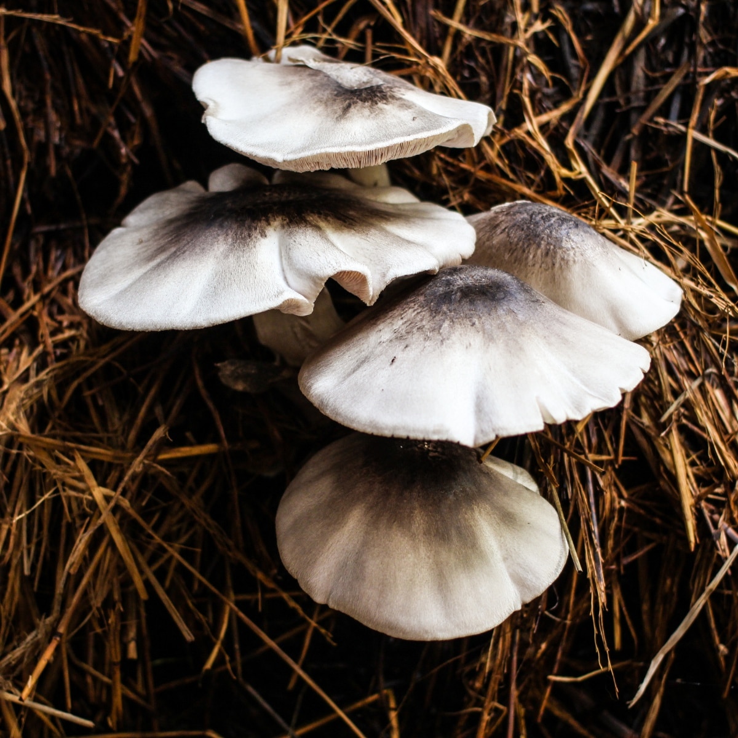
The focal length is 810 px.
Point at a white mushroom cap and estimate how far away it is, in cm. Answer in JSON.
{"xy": [262, 250], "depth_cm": 18.5}
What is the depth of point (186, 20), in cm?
23.2
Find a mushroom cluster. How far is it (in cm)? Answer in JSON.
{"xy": [398, 351], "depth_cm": 17.3}
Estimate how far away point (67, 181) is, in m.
0.245
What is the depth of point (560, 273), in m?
0.201
